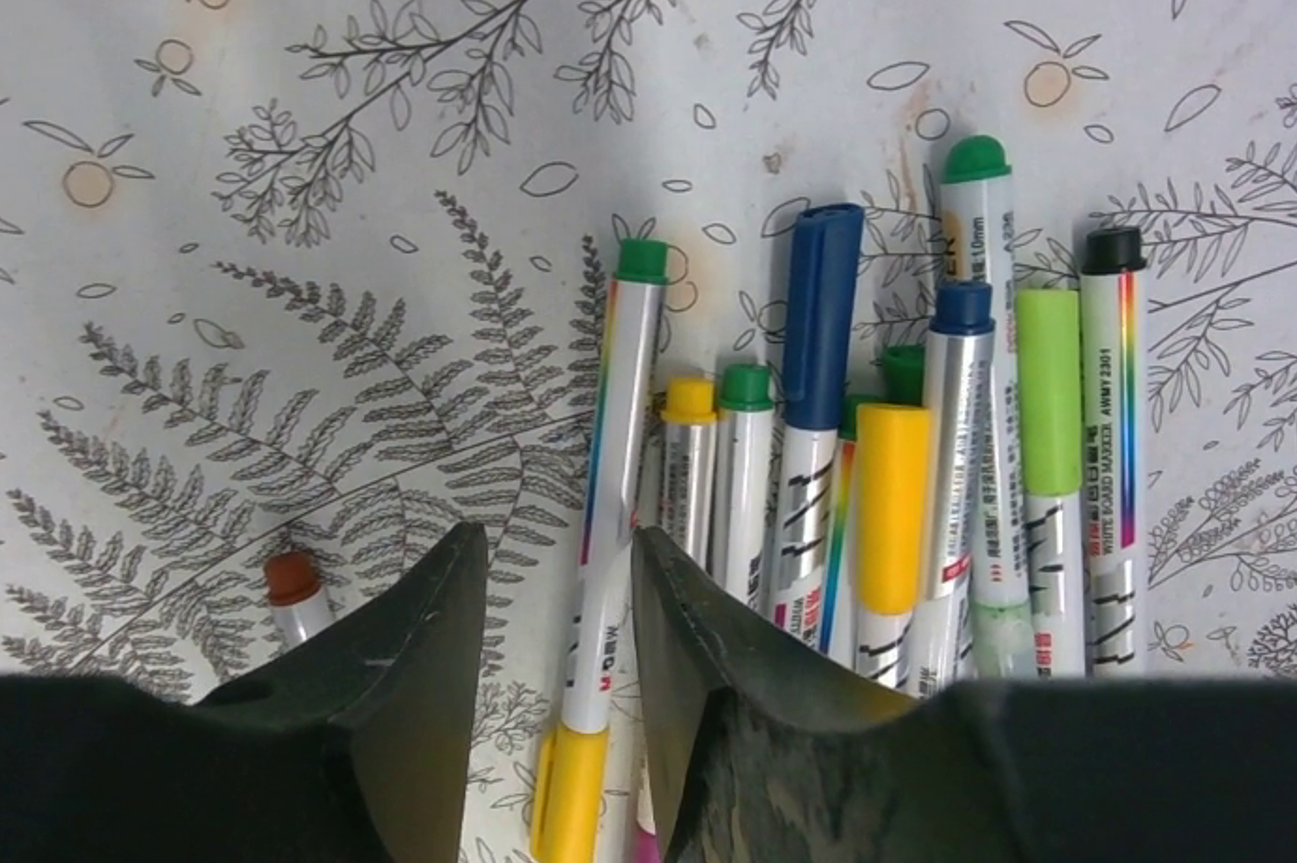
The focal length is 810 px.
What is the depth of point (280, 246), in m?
0.149
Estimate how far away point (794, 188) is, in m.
0.152
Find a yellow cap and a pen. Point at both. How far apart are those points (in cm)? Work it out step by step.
Yellow cap: at (896, 426), depth ≈ 14.3 cm
Pen: at (569, 783), depth ≈ 17.2 cm
Offset in the image plane ≈ 9.5 cm
Depth offset = 17.2 - 14.3 = 2.9 cm
Total distance = sqrt(offset in the image plane^2 + depth offset^2) = sqrt(9.5^2 + 2.9^2) = 9.9 cm
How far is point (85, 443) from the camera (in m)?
0.157
